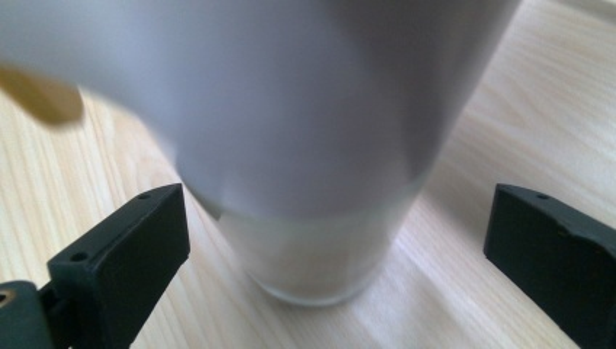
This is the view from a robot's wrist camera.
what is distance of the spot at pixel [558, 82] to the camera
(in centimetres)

~20 cm.

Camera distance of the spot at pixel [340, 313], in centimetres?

~13 cm.

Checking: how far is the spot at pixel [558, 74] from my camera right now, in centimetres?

~20 cm.

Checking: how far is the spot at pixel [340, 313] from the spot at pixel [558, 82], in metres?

~0.20 m.

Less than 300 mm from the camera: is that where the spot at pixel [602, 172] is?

Yes.

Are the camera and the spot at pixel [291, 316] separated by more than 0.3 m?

No.

